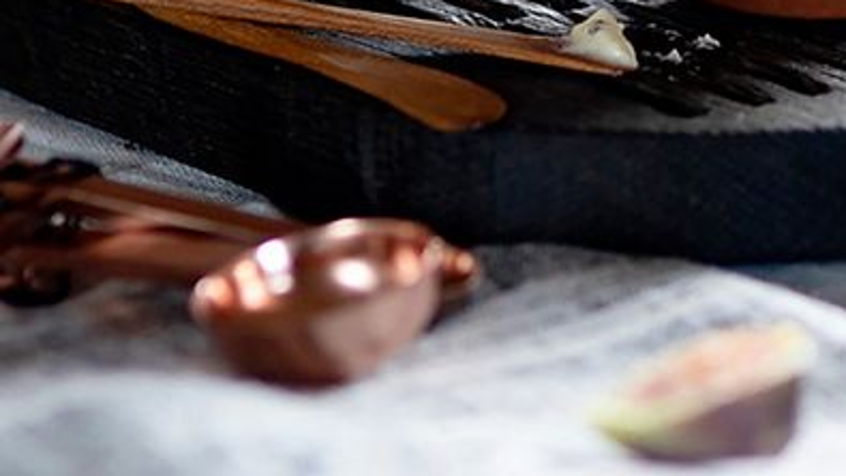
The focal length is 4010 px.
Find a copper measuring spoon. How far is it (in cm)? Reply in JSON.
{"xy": [330, 299], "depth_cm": 68.6}
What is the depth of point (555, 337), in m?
0.71
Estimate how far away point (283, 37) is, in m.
0.80
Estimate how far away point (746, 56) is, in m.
0.80
